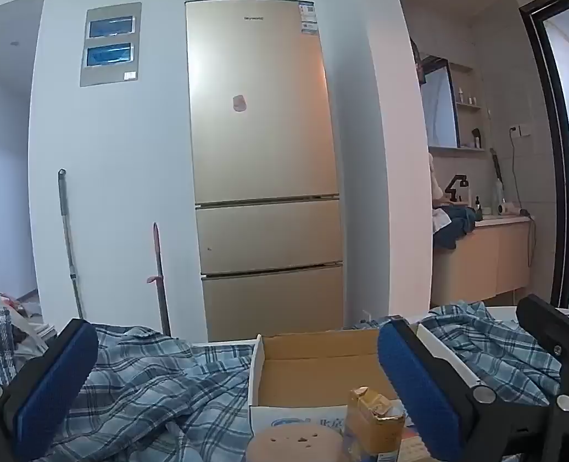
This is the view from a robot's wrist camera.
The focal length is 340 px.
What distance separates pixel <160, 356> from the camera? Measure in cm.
42.6 cm.
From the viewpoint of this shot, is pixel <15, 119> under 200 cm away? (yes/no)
No.
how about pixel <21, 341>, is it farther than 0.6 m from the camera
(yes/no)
No.
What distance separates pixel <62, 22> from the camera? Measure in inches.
52.2 in.
